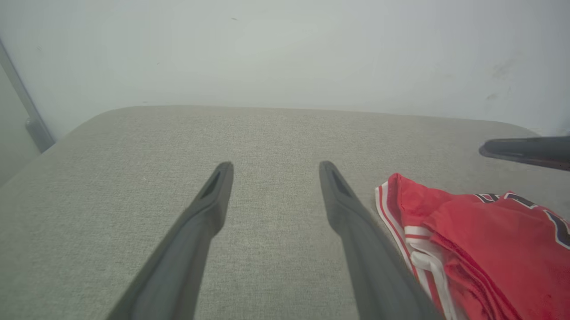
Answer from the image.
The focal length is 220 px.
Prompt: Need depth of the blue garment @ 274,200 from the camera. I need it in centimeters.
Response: I don't see any blue garment in this image.

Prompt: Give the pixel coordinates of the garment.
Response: 468,240

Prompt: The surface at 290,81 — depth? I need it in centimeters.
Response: 63.5 cm

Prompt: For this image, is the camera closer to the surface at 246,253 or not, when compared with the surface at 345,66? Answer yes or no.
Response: yes

